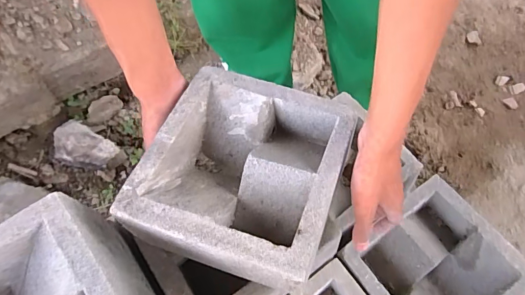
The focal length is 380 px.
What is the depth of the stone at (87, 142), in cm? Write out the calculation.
Edge pixels: (56, 129), (111, 163)
Actual size ≈ 16.8 cm
Size in pixels = √((111 − 56)² + (163 − 129)²) = 65 px
Distance = focal length × actual size ÷ size in pixels = 380 × 16.8 ÷ 65 = 98.2 cm
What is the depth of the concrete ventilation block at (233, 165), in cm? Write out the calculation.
Edge pixels: (116, 197), (318, 265)
Actual size ≈ 23.3 cm
Size in pixels = √((318 − 116)² + (265 − 197)²) = 213 px
Distance = focal length × actual size ÷ size in pixels = 380 × 23.3 ÷ 213 = 41.6 cm
